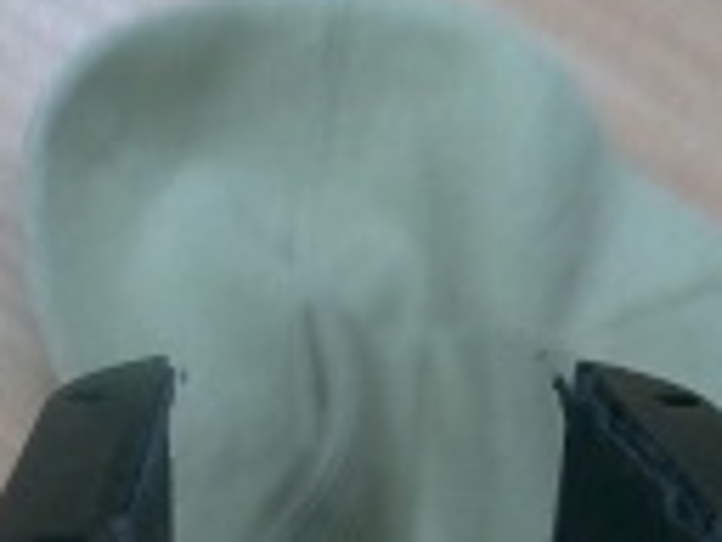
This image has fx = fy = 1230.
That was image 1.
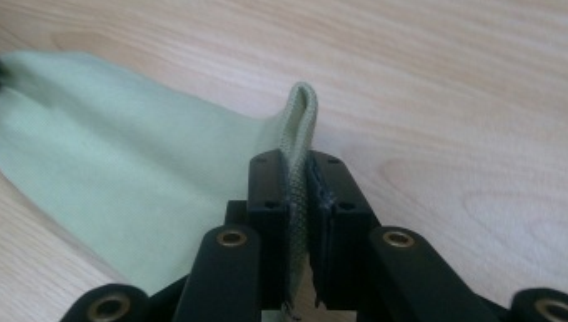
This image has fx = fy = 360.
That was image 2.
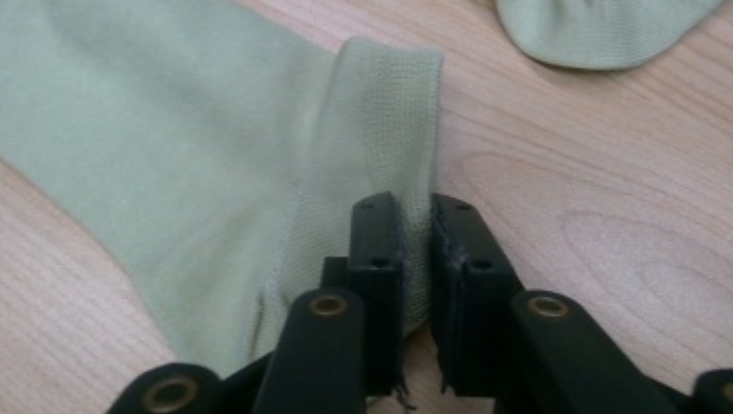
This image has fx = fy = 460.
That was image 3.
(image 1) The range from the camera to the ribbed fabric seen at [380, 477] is 4.4in.
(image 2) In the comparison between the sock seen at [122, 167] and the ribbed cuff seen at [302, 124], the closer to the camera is the ribbed cuff.
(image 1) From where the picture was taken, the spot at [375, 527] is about 4.3in away.
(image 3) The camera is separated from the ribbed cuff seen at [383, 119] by 4.1in.
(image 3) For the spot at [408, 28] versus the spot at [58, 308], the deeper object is the spot at [408, 28].
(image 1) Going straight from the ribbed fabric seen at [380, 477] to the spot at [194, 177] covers 1.5in.
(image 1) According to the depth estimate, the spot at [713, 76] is 6.7in from the camera.
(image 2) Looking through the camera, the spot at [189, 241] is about 4.4in away.
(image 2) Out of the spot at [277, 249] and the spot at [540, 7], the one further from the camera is the spot at [540, 7].
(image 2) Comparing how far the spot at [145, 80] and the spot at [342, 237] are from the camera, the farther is the spot at [145, 80].
